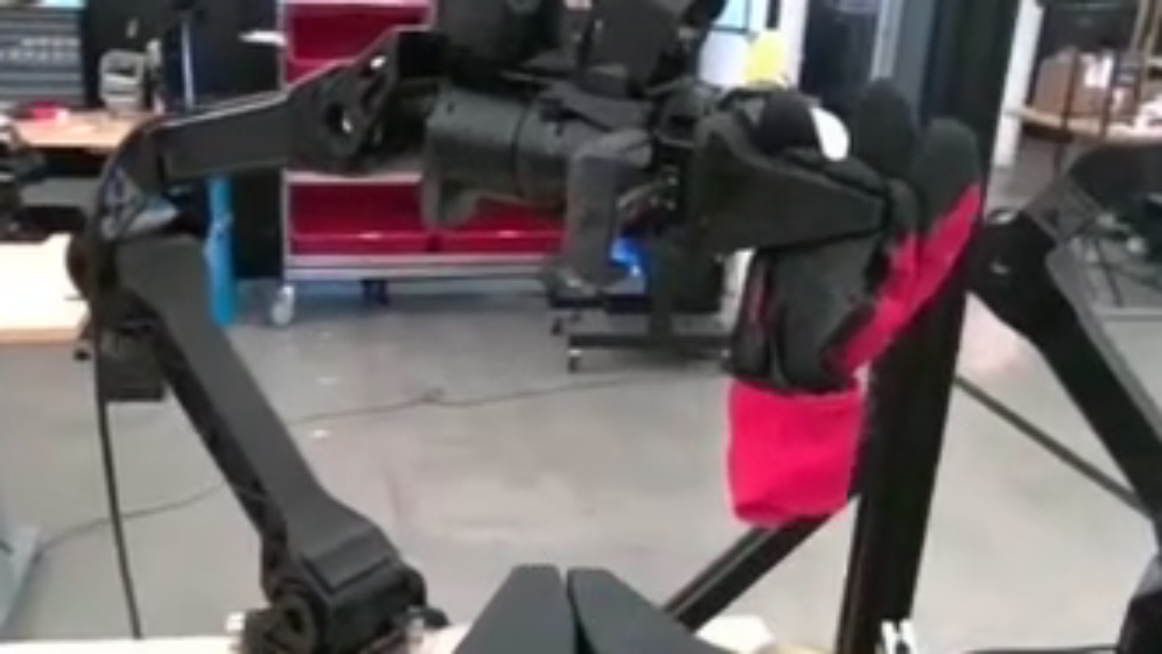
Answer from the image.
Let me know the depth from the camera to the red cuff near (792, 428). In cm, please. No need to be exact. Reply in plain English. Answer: The red cuff near (792, 428) has a depth from the camera of 47 cm.
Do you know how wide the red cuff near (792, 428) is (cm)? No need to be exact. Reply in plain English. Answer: Side to side, the width of the red cuff near (792, 428) is about 5 cm.
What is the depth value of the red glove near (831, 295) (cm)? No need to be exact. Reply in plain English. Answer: The red glove near (831, 295) lies at roughly 45 cm from the camera.
